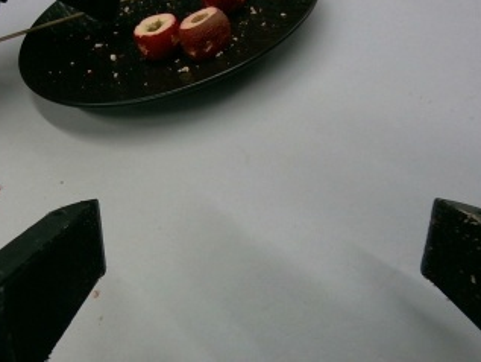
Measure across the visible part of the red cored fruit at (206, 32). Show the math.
Real span ≈ 2.8 cm
Endpoints: (183, 45), (227, 22)
Span in pixels = √((227 − 183)² + (45 − 22)²) = 50 px
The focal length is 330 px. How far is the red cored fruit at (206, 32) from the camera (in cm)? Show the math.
Distance = focal length × real span / span in pixels = 330 × 2.8 / 50 = 18.5 cm
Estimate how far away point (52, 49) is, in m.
0.230
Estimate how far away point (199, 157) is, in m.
0.166
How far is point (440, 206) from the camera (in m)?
0.080
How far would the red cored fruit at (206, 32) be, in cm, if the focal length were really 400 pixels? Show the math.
Distance = focal length × real span / span in pixels = 400 × 2.8 / 50 = 22.4 cm
